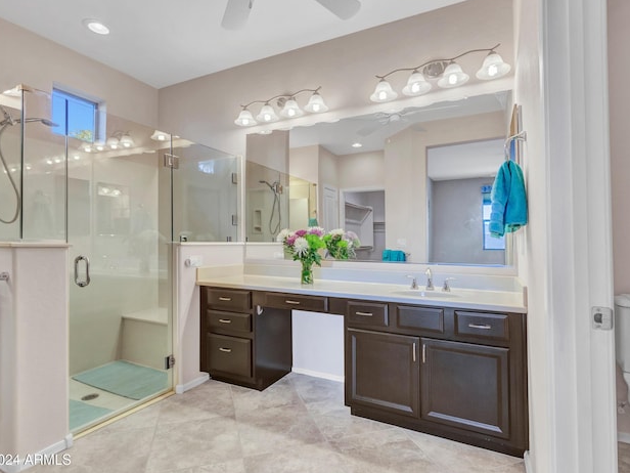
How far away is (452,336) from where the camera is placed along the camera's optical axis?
191 centimetres

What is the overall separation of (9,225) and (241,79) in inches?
89.1

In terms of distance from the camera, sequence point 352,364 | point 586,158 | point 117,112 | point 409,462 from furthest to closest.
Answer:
point 117,112
point 352,364
point 409,462
point 586,158

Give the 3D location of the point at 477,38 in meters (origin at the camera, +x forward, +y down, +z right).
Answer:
(2.37, -1.38, 1.13)

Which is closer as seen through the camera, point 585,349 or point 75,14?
point 585,349

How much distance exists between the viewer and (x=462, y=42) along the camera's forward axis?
7.92ft

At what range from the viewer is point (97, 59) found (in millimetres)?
3221

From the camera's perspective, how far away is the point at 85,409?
7.65ft

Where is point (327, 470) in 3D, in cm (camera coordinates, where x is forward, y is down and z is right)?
(173, 119, 7)

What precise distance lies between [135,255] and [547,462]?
3.10m

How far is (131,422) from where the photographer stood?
221 centimetres

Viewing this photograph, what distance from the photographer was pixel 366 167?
9.02 ft

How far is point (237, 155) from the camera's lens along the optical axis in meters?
3.37

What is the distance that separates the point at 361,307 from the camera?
2176 millimetres

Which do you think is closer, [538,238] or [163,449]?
[538,238]

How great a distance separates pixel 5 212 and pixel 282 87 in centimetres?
230

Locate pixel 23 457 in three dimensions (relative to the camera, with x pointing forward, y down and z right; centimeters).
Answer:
(175, 113, -150)

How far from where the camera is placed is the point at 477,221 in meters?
2.36

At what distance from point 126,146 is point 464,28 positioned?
2.87 m

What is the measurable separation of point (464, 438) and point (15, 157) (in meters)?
3.25

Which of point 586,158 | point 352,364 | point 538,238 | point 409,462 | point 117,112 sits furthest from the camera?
point 117,112

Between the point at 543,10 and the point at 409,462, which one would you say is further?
the point at 409,462

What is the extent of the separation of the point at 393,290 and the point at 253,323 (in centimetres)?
108
